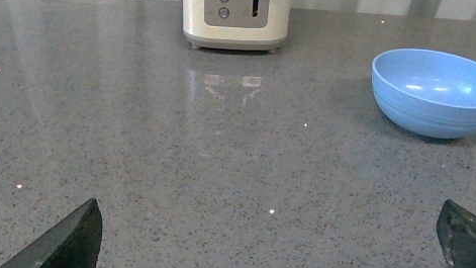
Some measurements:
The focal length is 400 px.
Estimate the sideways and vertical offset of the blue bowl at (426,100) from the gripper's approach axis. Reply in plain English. Go 17.2 centimetres to the right and 9.0 centimetres down.
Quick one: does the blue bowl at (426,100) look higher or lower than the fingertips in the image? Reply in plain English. The blue bowl at (426,100) is higher in the image.
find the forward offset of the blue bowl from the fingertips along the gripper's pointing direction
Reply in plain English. 25.1 centimetres.
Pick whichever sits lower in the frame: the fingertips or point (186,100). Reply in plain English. The fingertips are lower in the frame.
